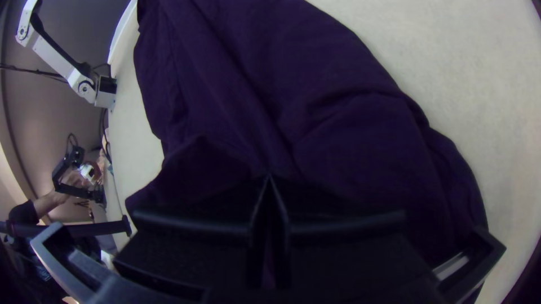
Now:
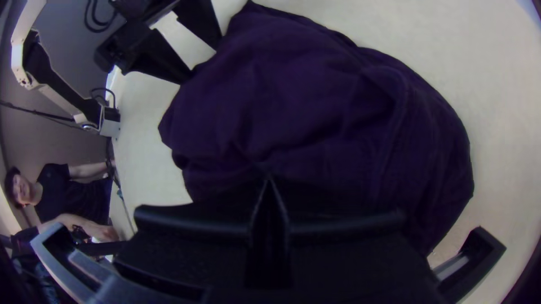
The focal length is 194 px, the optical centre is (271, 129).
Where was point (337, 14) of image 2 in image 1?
[393, 38]
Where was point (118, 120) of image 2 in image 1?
[113, 91]
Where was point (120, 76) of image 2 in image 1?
[122, 41]
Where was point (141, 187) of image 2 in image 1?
[129, 175]
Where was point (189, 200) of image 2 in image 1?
hidden
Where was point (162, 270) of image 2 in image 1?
on the gripper
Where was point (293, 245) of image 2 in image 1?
on the gripper
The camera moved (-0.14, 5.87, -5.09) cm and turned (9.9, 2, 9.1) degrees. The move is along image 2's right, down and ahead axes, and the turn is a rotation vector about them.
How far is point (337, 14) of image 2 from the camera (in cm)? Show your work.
Match in image 1: (393, 38)
Lens distortion: too large to triangulate
Depth by eye ~ 15.0 cm
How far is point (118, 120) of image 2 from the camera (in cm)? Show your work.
Match in image 1: (113, 91)
Lens distortion: too large to triangulate
Depth by eye ~ 42.0 cm
